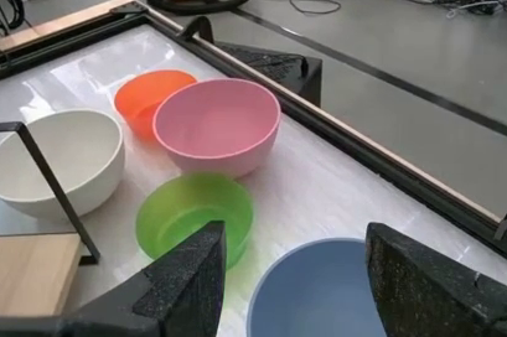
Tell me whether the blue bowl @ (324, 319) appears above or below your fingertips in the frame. In the frame, the blue bowl @ (324, 319) is below the fingertips.
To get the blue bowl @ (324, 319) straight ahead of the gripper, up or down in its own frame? The gripper should go down.
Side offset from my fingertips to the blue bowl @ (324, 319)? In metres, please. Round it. Should be 0.04 m to the right.
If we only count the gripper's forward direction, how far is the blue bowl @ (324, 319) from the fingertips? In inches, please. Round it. About 7 in.
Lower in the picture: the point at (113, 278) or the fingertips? The point at (113, 278) is lower in the picture.
